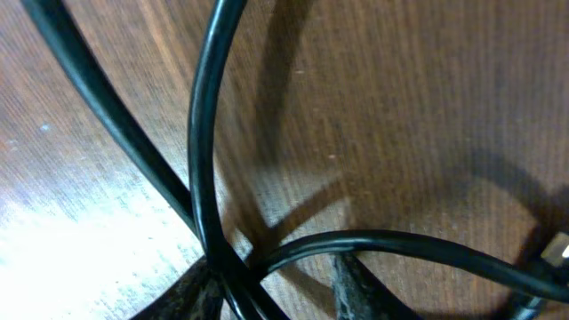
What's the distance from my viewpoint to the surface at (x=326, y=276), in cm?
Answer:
It's roughly 10.0 cm from the lens.
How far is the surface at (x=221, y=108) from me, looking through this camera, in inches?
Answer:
Approximately 3.0 in.
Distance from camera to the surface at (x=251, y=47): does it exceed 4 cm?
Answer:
Yes.
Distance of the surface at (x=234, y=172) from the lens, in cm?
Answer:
Looks like 8.4 cm.
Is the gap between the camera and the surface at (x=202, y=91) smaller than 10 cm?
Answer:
Yes.
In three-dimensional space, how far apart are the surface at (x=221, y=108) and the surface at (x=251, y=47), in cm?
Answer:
Around 1.7 cm, point to point.
